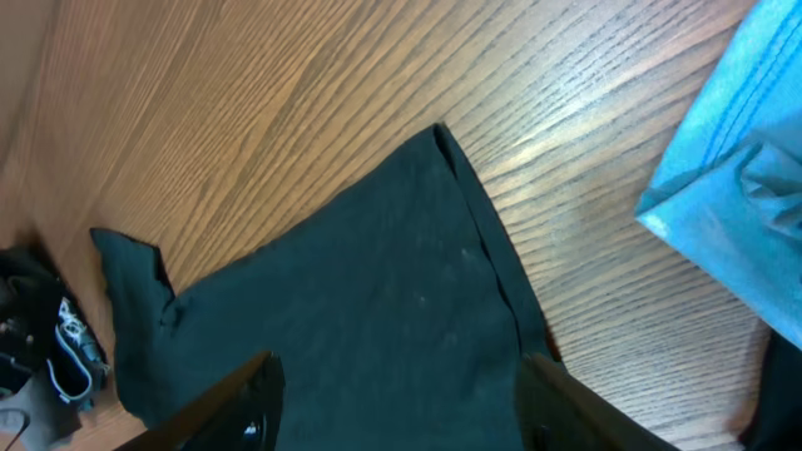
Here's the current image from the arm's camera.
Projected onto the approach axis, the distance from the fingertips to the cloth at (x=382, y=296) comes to 16.3 cm.
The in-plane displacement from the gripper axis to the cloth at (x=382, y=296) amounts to 1.1 cm left and 9.1 cm down.
